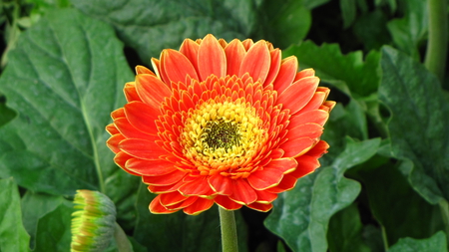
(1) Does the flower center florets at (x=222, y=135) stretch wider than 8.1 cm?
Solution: no
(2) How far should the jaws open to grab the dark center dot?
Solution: approx. 1.7 cm
